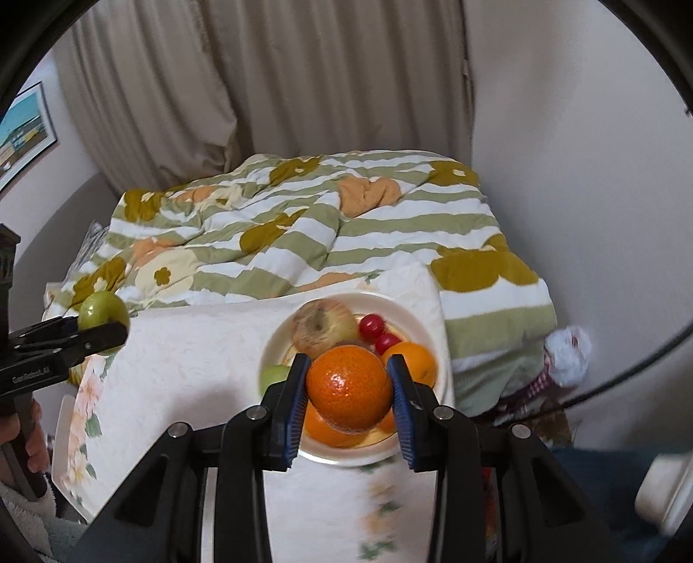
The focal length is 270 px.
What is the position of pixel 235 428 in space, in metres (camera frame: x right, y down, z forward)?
(-0.032, 0.039, 0.065)

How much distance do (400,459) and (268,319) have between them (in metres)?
0.246

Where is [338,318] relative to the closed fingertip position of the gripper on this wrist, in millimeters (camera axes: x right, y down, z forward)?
(-10, -14, 133)

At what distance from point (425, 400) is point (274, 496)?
0.237m

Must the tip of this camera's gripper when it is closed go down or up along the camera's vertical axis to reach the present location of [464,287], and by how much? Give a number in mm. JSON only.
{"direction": "up", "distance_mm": 53}

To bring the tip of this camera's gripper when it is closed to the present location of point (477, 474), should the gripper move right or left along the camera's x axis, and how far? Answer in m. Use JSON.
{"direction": "right", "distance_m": 0.030}

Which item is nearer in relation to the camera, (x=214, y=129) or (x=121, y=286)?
(x=121, y=286)

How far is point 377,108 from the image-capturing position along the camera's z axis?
1.044m

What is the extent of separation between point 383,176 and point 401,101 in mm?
529

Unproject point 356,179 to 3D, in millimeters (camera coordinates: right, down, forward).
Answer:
(30, -397, 849)

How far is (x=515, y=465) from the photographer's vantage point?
0.049m

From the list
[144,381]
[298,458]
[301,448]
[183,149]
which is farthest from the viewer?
[183,149]

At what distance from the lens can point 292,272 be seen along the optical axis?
62.1cm

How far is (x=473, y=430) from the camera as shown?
0.064 m

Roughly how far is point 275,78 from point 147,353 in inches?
49.47

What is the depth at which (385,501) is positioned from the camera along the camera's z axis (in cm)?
19.8

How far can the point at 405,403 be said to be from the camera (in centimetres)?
8.2

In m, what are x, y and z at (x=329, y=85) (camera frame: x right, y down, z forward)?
(-0.084, -0.977, 0.946)

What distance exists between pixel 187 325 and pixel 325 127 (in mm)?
1186

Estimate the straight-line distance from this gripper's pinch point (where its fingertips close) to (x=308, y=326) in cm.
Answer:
14.1

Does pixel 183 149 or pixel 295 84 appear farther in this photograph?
pixel 183 149

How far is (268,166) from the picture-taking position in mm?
1069

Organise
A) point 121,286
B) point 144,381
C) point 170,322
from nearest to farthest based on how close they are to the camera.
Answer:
point 144,381 → point 170,322 → point 121,286

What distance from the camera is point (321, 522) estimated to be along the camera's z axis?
19.0 centimetres

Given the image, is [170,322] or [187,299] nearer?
[170,322]

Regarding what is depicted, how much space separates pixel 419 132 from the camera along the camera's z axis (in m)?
1.145

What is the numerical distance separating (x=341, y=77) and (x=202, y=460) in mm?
1336
